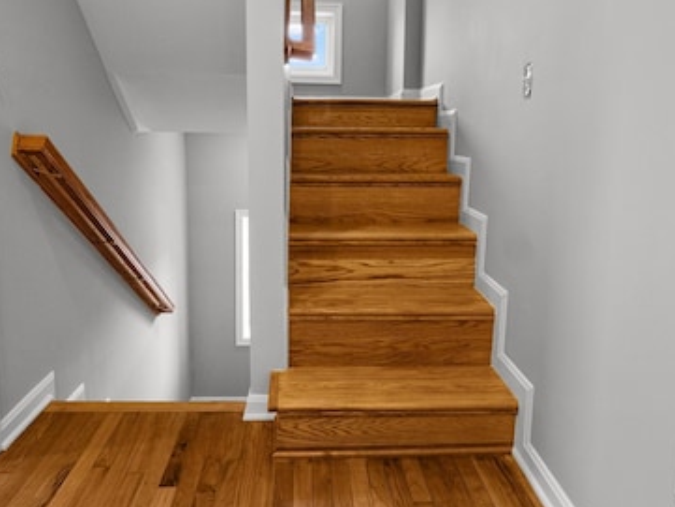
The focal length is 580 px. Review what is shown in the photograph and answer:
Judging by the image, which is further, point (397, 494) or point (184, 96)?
point (184, 96)

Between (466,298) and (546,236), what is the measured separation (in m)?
0.65

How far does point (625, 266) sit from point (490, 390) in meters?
0.86

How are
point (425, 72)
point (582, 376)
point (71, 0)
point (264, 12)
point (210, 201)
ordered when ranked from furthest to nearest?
1. point (210, 201)
2. point (425, 72)
3. point (71, 0)
4. point (264, 12)
5. point (582, 376)

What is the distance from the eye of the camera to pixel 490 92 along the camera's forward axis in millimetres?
2382

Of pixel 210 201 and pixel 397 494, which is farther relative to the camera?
pixel 210 201

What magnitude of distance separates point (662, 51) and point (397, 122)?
220 centimetres

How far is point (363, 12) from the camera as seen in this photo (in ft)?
15.4

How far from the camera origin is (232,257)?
5753mm

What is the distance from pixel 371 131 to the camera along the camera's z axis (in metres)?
2.88

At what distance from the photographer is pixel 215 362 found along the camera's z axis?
5.97 metres

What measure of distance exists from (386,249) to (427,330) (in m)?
0.42

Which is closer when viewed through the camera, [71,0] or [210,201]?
[71,0]

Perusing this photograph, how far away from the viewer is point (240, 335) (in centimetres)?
594

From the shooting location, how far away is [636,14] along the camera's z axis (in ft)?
4.05

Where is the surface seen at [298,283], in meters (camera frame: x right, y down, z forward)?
(-0.16, 0.12, 2.38)

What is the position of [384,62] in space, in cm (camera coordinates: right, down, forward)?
(40, -162, 480)

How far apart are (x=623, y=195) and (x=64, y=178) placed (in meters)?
1.90

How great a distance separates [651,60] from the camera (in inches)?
46.6

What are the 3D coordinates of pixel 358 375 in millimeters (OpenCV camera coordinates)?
(77, 444, 2138)

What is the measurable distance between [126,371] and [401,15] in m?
3.08

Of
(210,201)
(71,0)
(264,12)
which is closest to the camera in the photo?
(264,12)

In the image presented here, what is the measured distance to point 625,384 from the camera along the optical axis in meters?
1.30
